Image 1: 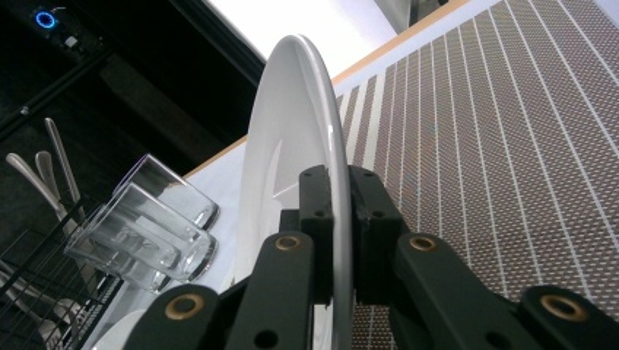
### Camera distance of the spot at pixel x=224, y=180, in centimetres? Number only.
47.5

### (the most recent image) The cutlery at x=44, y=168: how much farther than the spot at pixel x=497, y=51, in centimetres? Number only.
21.9

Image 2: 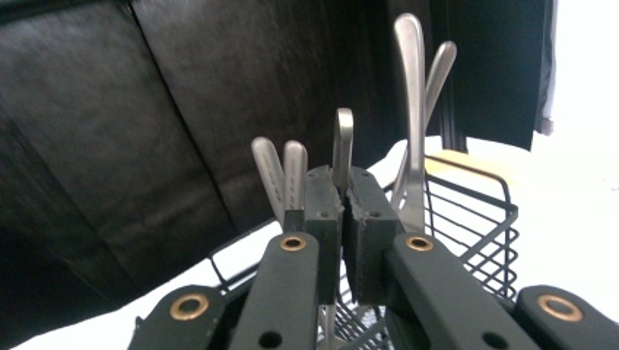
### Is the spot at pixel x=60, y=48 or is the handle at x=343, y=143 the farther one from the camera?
spot at pixel x=60, y=48

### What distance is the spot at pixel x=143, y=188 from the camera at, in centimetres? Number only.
96.0

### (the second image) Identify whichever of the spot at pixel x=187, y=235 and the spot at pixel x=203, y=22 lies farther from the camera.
spot at pixel x=187, y=235

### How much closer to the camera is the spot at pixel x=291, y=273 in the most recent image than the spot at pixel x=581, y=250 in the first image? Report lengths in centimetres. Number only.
5.6

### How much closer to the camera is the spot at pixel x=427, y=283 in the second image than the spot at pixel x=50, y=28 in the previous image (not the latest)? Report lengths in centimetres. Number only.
118.8

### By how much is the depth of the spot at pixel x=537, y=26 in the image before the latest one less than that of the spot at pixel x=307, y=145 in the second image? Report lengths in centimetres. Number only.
98.4

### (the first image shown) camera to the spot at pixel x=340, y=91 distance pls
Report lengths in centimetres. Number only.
38.0

